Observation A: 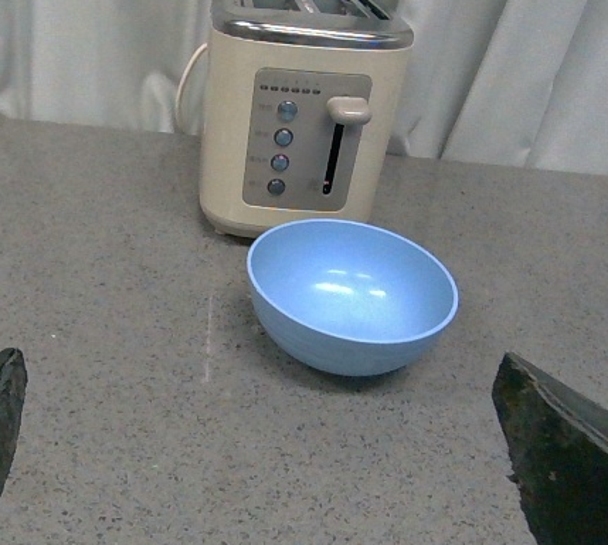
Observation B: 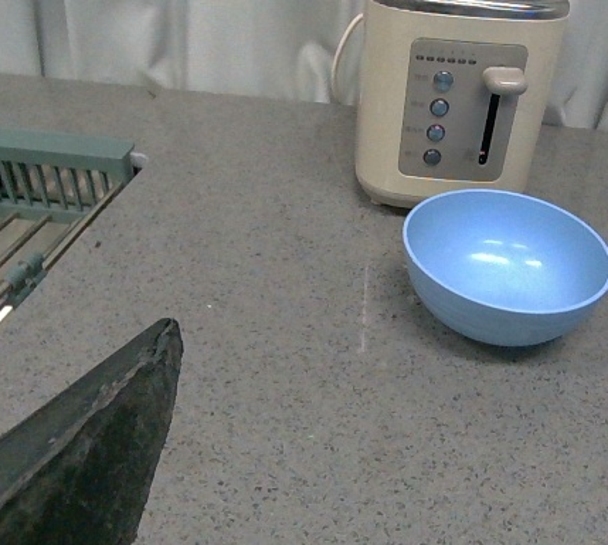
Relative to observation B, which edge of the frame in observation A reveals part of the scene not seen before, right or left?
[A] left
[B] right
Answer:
B
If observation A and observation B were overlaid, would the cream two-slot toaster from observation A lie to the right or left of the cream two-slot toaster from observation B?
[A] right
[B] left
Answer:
B
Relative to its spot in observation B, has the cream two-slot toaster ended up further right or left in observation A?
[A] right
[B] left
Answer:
B
